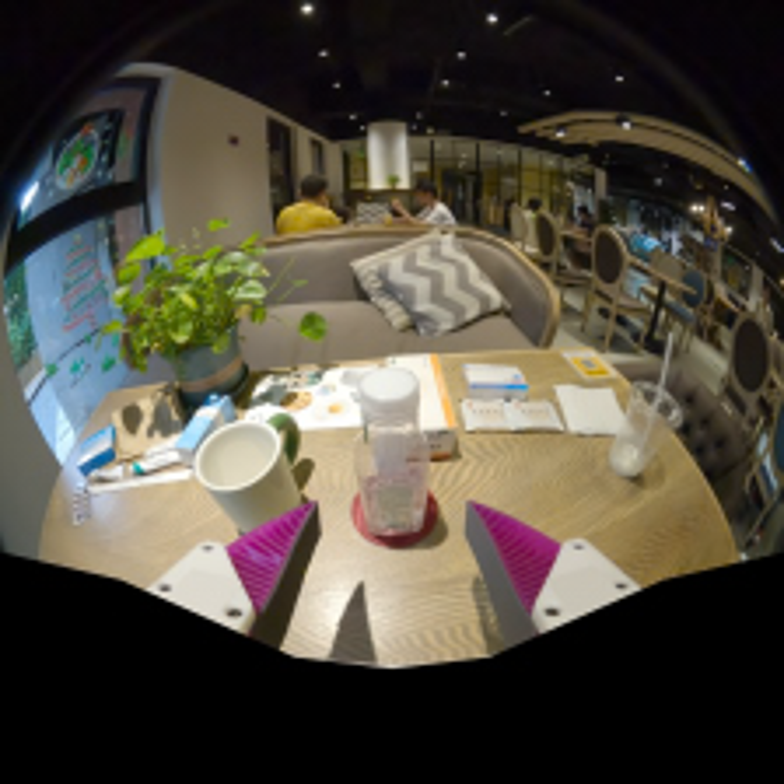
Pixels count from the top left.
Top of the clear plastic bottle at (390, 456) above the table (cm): 16.4
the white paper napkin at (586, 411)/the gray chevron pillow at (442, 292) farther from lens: gray chevron pillow
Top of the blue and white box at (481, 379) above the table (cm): 2.3
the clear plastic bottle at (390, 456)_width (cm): 5.4
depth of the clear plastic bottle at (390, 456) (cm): 20.8
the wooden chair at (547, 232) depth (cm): 221.2
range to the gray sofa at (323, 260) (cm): 126.4
